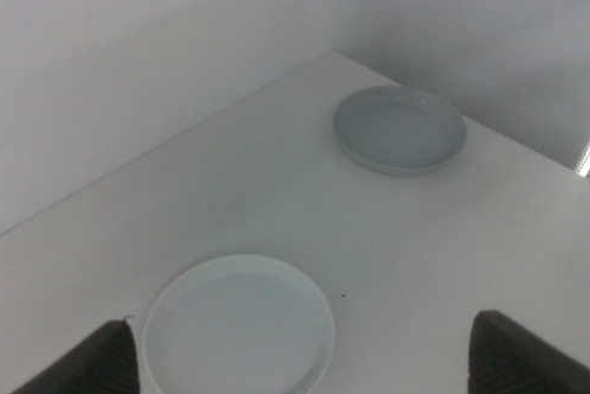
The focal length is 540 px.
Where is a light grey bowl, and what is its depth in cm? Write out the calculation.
Position in the image: (399, 127)
Opposite edges: (334, 130), (466, 130)
Apparent size = 466 − 334 = 132 px
Physical size ≈ 18.1 cm
Distance = focal length × physical size ÷ apparent size = 540 × 18.1 ÷ 132 = 74.0 cm
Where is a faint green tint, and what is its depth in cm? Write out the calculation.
Position in the image: (236, 337)
Opposite edges: (142, 339), (335, 339)
Apparent size = 335 − 142 = 193 px
Physical size ≈ 19.5 cm
Distance = focal length × physical size ÷ apparent size = 540 × 19.5 ÷ 193 = 54.6 cm
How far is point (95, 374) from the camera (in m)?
0.097
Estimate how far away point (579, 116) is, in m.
0.810
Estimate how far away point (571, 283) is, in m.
0.605
